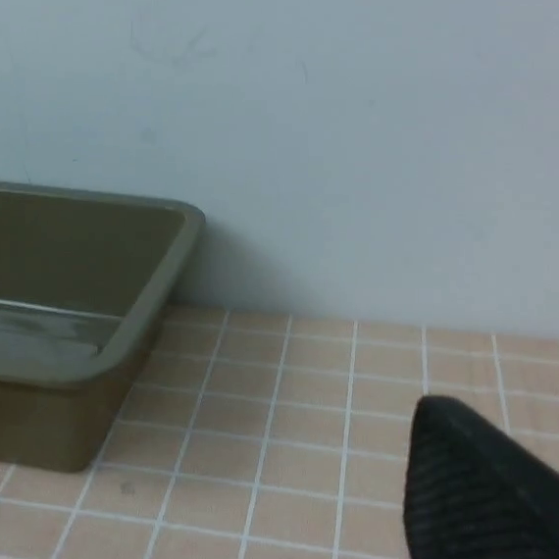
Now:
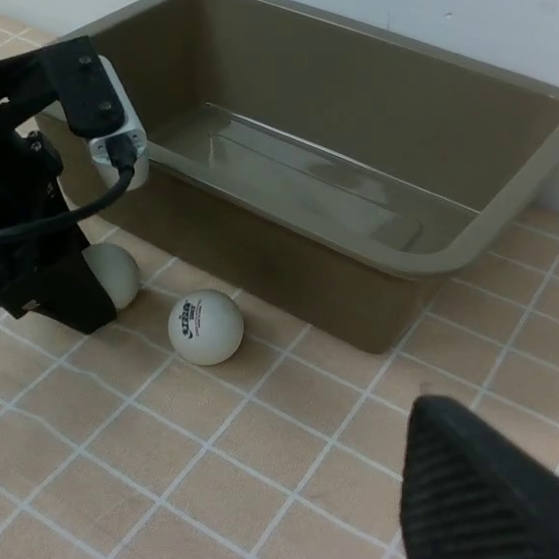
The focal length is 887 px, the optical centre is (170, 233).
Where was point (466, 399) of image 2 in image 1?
[163, 486]
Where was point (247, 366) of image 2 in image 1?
out of view
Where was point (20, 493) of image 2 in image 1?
out of view
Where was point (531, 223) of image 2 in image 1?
[192, 319]
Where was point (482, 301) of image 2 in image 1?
[162, 397]
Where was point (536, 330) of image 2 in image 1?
[211, 408]
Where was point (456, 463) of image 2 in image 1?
on the gripper
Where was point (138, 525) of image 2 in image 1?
out of view
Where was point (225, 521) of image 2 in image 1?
out of view
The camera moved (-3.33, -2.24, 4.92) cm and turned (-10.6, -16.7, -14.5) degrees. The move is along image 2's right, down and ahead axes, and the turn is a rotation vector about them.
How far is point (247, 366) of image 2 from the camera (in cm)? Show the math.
Same point in image 1: out of view, so can't triangulate
Depth ≈ 47.9 cm
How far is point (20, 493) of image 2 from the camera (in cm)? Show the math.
Same point in image 1: out of view, so can't triangulate
Depth ≈ 40.9 cm
